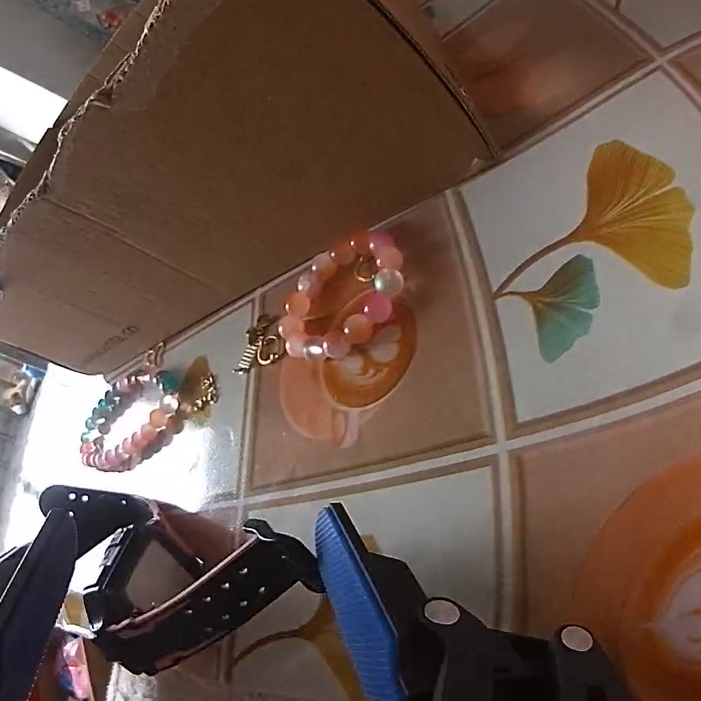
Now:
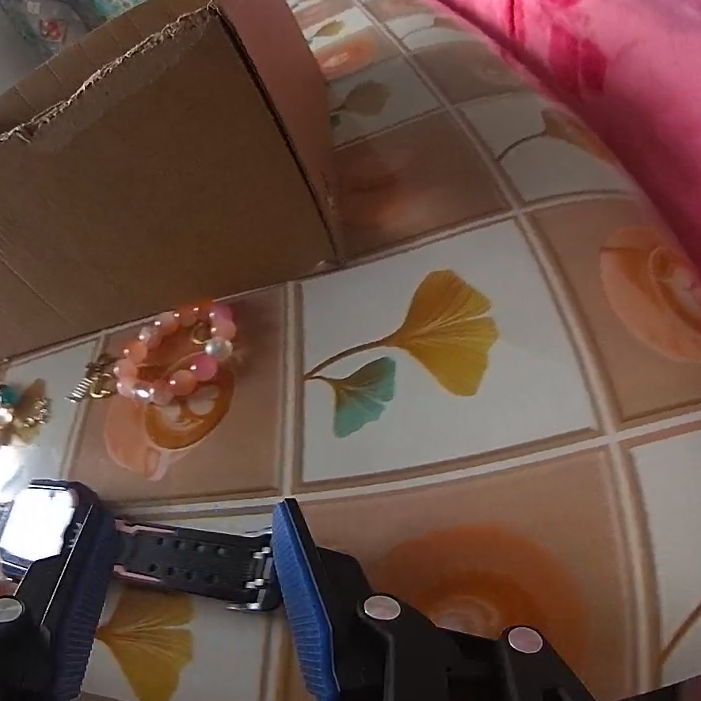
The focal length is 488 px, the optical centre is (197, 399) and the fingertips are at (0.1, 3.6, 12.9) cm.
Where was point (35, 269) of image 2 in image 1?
[162, 244]
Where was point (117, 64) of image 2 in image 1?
out of view
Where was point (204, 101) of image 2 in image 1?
[279, 13]
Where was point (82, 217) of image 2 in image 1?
[194, 175]
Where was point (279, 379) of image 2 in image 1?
[465, 304]
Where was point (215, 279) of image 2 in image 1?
[364, 205]
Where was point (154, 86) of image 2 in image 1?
[223, 5]
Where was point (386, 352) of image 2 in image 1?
[576, 249]
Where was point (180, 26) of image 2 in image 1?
out of view
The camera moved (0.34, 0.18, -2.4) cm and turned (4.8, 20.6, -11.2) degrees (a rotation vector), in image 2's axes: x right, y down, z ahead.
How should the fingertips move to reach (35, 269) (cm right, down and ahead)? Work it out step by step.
In image 1: (162, 244)
Lens distortion: too large to triangulate
Estimated depth ≈ 21.1 cm
Right of the camera ≈ -7.5 cm
Down from the camera ≈ -6.0 cm
Offset = (right, down, depth) - fingertips = (-7.5, -6.0, 21.1) - (0.1, 3.6, 12.9) = (-7.6, -9.6, 8.2) cm
If I closed now, would that point be between the fingertips? no
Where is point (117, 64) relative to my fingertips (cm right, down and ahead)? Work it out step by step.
In image 1: out of view, so can't triangulate
Estimated depth ≈ 12.2 cm
Right of the camera ≈ -2.5 cm
Down from the camera ≈ -10.2 cm
Offset = (right, down, depth) - fingertips = (-2.5, -10.2, 12.2) - (0.1, 3.6, 12.9) = (-2.6, -13.8, -0.7) cm
If I closed now, would that point be between the fingertips? no
